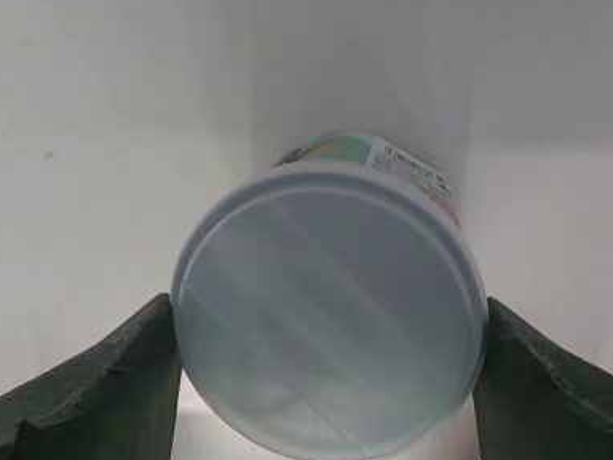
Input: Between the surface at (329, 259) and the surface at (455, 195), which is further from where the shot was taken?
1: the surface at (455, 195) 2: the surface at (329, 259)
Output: 1
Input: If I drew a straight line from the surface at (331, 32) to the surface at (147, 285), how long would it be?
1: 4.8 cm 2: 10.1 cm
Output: 2
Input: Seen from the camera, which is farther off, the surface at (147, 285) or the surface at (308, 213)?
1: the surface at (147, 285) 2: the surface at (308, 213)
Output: 1
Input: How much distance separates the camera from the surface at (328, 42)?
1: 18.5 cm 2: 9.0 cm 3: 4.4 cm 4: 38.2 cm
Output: 1
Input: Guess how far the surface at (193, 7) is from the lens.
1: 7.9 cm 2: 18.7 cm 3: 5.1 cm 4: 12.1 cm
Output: 2
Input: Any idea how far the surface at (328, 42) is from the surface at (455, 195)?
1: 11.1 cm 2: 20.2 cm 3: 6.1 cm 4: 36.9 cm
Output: 3
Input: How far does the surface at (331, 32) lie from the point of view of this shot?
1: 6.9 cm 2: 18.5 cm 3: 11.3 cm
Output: 2
